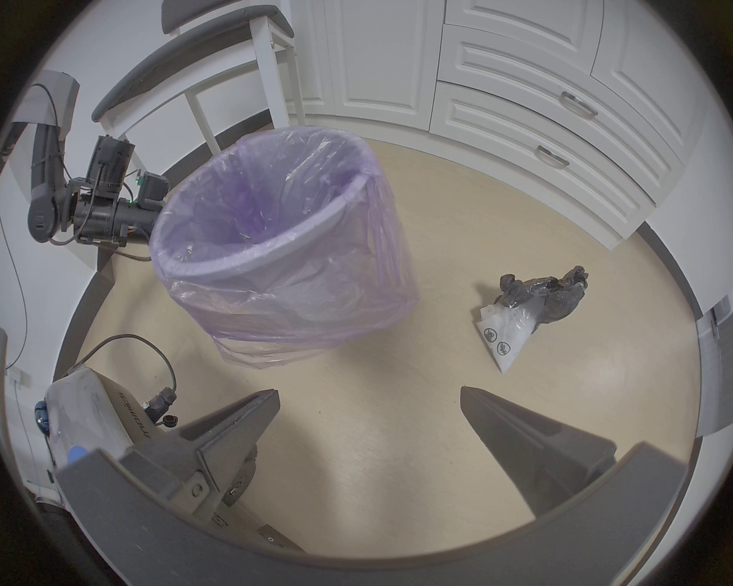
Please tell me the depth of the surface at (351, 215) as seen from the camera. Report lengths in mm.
130 millimetres
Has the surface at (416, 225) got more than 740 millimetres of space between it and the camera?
nope
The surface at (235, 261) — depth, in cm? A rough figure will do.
11 centimetres
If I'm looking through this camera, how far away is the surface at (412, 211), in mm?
467 millimetres
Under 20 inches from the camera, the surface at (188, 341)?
yep
